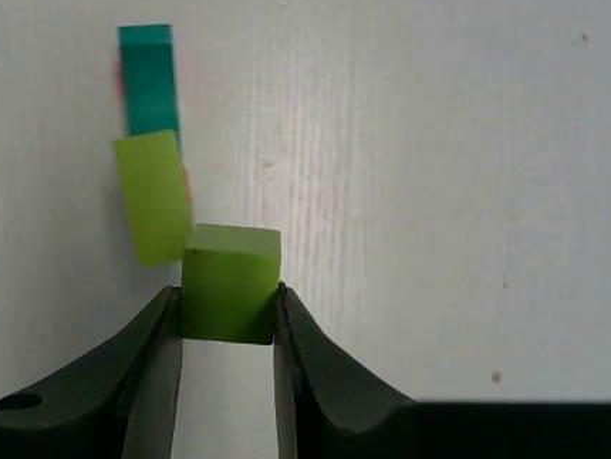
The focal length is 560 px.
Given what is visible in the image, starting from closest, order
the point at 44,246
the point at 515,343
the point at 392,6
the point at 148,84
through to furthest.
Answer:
the point at 148,84 → the point at 44,246 → the point at 392,6 → the point at 515,343

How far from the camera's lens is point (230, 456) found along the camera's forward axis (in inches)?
12.53

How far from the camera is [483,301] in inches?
13.39

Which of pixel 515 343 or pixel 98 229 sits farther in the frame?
pixel 515 343

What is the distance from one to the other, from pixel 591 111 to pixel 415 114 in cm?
10.8

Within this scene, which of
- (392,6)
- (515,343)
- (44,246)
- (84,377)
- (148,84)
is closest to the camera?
(84,377)

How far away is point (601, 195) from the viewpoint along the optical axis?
0.349 m

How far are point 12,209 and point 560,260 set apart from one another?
1.046 ft

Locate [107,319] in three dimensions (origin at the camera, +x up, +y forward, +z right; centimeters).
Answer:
(-5.0, 30.2, -11.1)

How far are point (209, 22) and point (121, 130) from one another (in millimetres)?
77

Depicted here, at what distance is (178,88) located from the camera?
0.303 m

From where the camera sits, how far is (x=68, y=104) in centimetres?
29.3

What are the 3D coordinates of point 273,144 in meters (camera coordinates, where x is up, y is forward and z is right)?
(0.048, 0.314, -0.018)

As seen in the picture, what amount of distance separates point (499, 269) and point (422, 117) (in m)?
0.101

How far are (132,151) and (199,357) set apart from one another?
148 millimetres

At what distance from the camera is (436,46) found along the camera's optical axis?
0.328 metres

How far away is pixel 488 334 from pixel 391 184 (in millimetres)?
108

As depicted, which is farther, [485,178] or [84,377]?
[485,178]

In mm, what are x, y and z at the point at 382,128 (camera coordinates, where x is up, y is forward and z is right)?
(58, 325, 44)

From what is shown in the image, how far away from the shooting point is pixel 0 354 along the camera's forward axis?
0.292m

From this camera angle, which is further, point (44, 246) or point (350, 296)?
point (350, 296)

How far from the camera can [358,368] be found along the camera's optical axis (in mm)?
93

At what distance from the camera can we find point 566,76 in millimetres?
342
